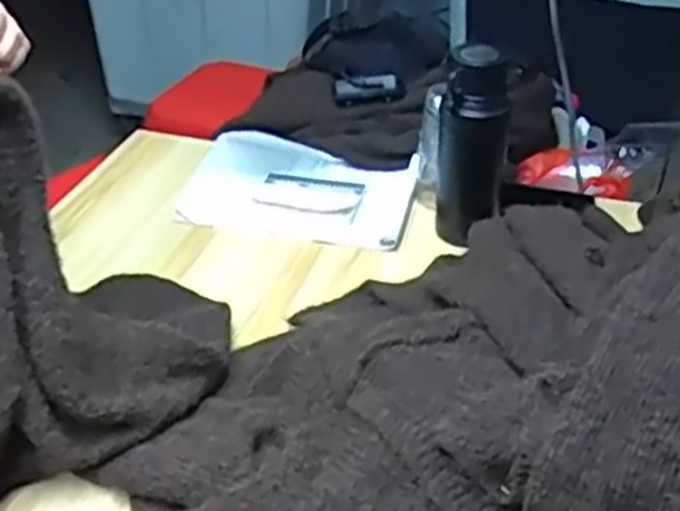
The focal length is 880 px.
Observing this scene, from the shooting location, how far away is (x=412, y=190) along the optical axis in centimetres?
116.5

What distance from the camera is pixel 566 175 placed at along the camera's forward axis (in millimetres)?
1274

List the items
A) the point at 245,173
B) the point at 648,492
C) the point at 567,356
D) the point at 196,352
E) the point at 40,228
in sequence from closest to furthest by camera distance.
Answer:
the point at 648,492
the point at 567,356
the point at 40,228
the point at 196,352
the point at 245,173

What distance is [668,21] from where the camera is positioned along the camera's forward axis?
7.929 ft

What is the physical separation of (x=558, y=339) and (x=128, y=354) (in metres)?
0.388

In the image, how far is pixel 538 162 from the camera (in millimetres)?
1262

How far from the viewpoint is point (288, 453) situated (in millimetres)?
711

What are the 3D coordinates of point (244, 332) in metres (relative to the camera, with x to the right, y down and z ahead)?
(-0.102, 0.083, 0.961)

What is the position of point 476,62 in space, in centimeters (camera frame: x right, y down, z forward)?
(15.4, -21.8, 98.2)

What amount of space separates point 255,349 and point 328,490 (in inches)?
10.87

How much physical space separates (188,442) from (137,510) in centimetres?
6.8

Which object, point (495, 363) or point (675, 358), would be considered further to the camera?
point (495, 363)

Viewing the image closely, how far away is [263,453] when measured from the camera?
2.488 feet

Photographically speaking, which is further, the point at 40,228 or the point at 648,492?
the point at 40,228

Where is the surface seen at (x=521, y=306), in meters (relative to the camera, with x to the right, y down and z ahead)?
(0.166, 0.047, 0.789)

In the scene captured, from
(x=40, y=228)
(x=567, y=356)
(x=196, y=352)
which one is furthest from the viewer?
(x=196, y=352)

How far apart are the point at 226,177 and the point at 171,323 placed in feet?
1.051

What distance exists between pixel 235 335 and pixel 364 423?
275mm

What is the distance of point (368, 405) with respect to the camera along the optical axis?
0.735 meters

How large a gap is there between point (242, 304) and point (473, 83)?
35.0 cm

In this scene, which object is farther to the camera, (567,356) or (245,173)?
(245,173)

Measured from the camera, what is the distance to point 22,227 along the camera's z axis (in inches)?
30.05

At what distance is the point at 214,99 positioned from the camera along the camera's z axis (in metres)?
1.928
